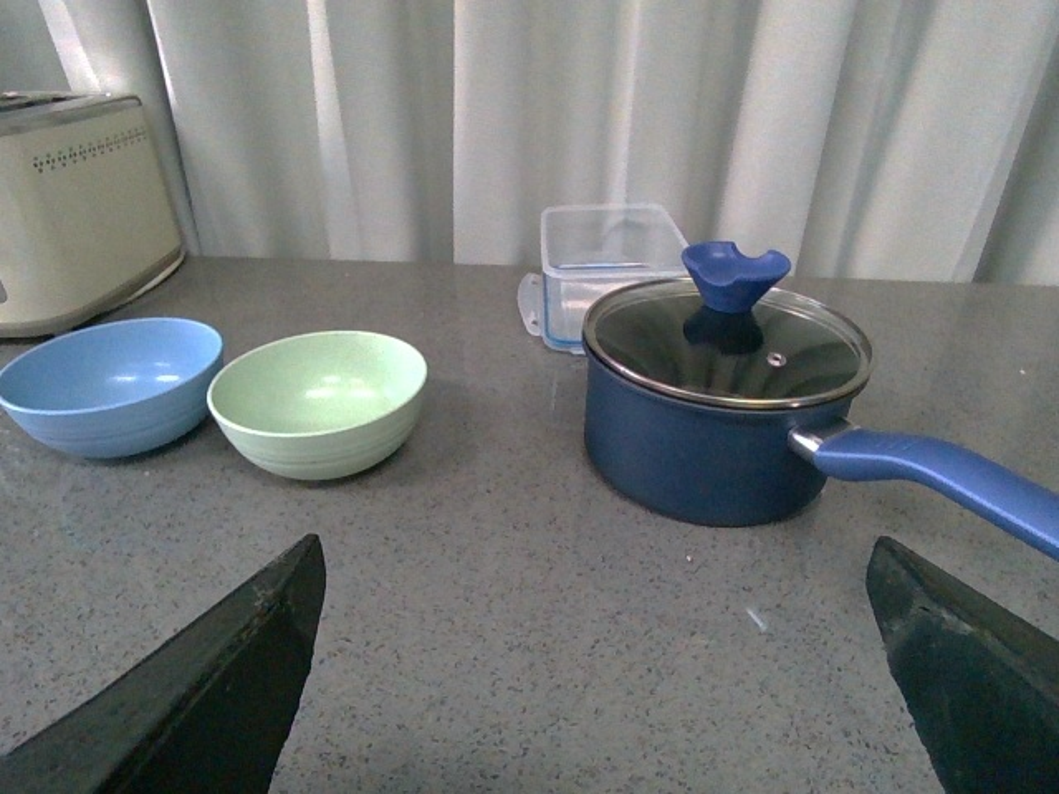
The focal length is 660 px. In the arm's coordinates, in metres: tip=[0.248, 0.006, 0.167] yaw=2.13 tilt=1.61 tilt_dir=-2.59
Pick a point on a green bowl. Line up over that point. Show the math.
Green bowl: at (315, 406)
Spot straight below the gripper: below the picture
Offset right in the picture ~ -0.166 m
Offset up in the picture ~ 0.338 m
Picture right, in the arm's axes = (cos(yaw), sin(yaw)) = (cos(2.13), sin(2.13)) = (-0.531, 0.848)
Picture up, in the arm's axes = (-sin(yaw), cos(yaw)) = (-0.848, -0.531)
Move = offset right * picture right + offset up * picture up = -0.166 * (-0.531, 0.848) + 0.338 * (-0.848, -0.531) = (-0.198, -0.320) m
Target = tip + move = (0.248, 0.006) + (-0.198, -0.320) = (0.050, -0.314) m
Length of the move = sqrt((-0.198)**2 + (-0.320)**2) = 0.376 m
Lined up already (within 0.02 m)? 0.376 >= 0.02, so no
